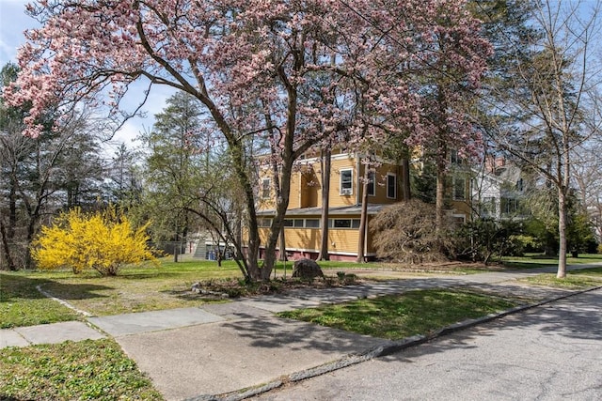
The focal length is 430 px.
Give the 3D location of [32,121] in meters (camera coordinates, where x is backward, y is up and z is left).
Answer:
(-9.16, 1.67, 5.66)

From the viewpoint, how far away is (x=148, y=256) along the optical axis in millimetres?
14492

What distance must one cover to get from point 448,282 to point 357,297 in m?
5.03

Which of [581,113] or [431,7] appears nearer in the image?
[431,7]

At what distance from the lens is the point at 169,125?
3222 centimetres

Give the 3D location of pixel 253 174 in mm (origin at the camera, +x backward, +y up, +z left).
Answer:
(-11695, 709, 1278)

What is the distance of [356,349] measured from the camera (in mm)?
5664

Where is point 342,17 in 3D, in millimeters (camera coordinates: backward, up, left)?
(-9875, 4167, -951)

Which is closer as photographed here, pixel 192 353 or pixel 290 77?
pixel 192 353

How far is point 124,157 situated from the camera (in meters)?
29.0

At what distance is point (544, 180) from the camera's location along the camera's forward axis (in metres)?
29.4

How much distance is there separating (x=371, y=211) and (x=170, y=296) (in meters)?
16.3

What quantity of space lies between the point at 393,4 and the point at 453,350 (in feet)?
24.9

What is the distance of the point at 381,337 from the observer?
627 centimetres

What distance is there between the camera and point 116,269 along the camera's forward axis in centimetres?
1383

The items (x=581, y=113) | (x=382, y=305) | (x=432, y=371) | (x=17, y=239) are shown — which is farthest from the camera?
(x=17, y=239)

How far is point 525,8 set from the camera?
16219mm

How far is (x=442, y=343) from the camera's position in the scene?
21.0ft

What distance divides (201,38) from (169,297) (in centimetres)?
550

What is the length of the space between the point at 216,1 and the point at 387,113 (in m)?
4.59

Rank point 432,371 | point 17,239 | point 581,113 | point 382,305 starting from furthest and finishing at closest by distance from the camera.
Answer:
point 17,239
point 581,113
point 382,305
point 432,371

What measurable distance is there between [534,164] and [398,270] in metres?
6.35

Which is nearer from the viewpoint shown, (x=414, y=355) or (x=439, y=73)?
(x=414, y=355)
